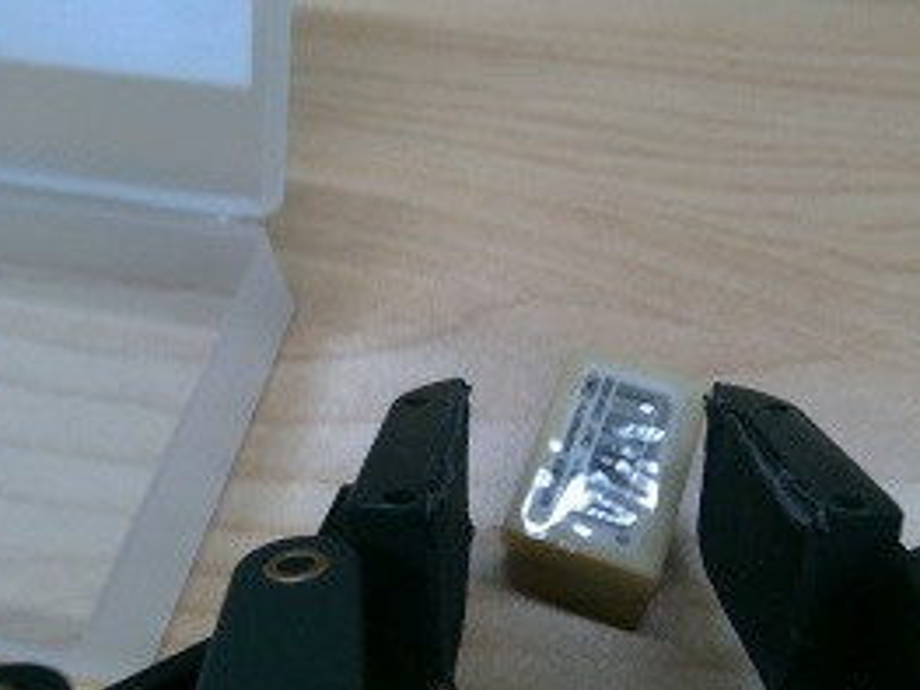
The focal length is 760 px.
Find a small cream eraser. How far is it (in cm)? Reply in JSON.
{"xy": [589, 523], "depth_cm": 10.5}
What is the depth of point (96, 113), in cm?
12.8
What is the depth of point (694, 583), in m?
0.12
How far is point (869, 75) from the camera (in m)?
0.17
